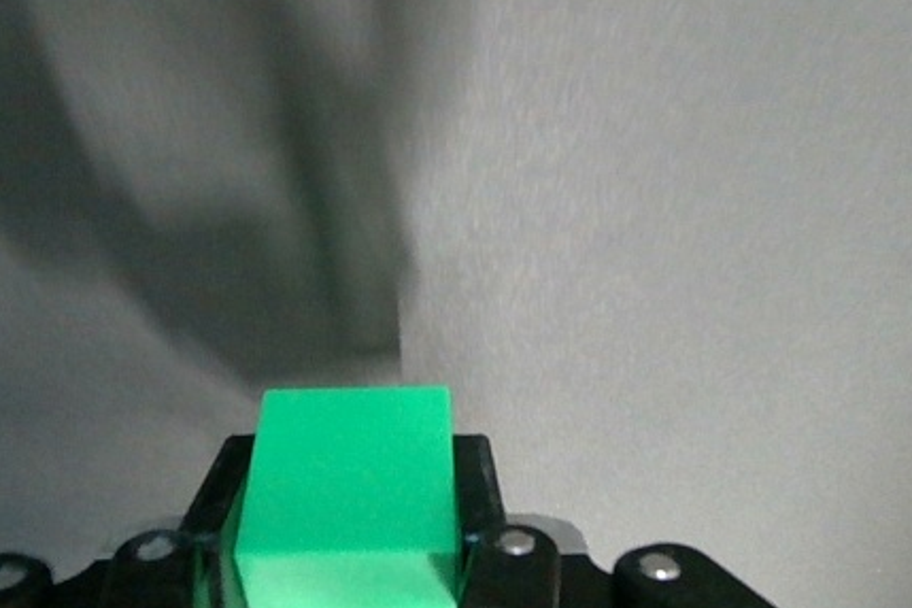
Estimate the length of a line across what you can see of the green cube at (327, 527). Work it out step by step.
Real span ≈ 3.4 cm
Opposite edges: (240, 529), (457, 525)
Span in the image = √((457 − 240)² + (529 − 525)²) = 217 px
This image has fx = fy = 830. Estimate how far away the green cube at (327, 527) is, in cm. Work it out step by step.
Depth = focal length × real span / span in the image = 830 × 3.4 / 217 = 13.0 cm
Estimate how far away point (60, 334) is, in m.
0.16
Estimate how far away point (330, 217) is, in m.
0.15
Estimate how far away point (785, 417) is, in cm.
21.0
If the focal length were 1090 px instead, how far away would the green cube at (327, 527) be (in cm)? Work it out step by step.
Depth = focal length × real span / span in the image = 1090 × 3.4 / 217 = 17.1 cm
